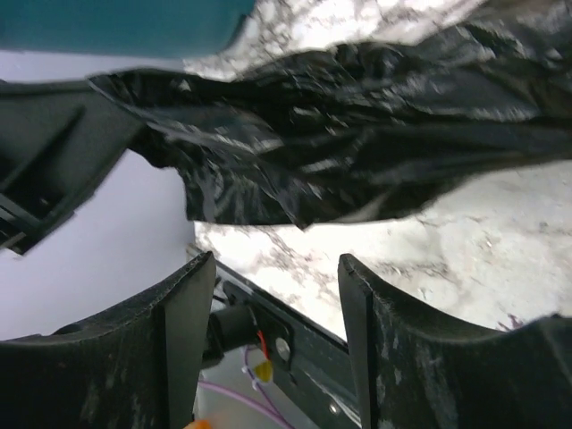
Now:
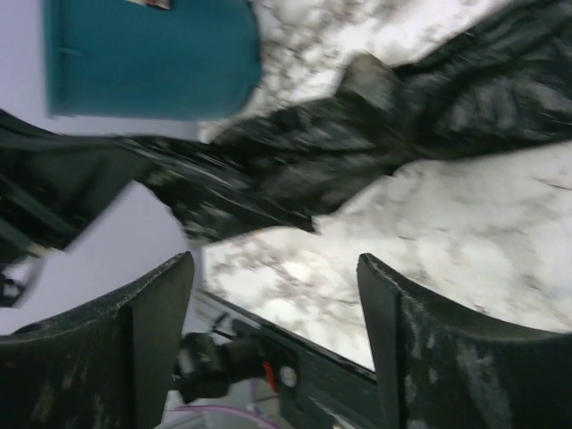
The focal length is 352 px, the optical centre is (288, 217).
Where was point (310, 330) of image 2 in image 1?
[307, 306]
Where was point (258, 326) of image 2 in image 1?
[251, 292]
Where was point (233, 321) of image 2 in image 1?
[225, 283]
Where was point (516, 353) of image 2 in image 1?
on the gripper
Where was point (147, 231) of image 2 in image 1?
[130, 183]
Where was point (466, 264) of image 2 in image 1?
[502, 264]
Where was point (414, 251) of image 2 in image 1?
[435, 240]
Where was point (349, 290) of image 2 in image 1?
hidden
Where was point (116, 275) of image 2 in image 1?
[99, 232]
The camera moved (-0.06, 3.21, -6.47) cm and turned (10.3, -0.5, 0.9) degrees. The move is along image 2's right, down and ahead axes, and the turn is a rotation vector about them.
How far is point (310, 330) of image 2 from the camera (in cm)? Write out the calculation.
In image 1: (307, 306)
Lens distortion: small
Corrected for the turn = (307, 306) rotated by (-10.3, 0.5, -0.9) degrees = (313, 377)
Shift in y = 377 - 330 = 47 px
Pixels from centre = 377 - 217 = 160 px
Depth = (focal length × move down - pixels from centre × move ahead) / shift = (352 × 3.21 - 160 × (-6.47)) / 47 = (1129.92 - (-1035.2)) / 47 = 2165.12 / 47 = 46.1 cm
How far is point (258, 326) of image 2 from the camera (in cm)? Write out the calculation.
In image 1: (251, 292)
Lens distortion: small
Corrected for the turn = (251, 292) rotated by (-10.3, 0.5, -0.9) degrees = (254, 362)
Shift in y = 362 - 326 = 36 px
Pixels from centre = 362 - 217 = 145 px
Depth = (focal length × move down - pixels from centre × move ahead) / shift = (352 × 3.21 - 145 × (-6.47)) / 36 = (1129.92 - (-938.15)) / 36 = 2068.07 / 36 = 57.4 cm
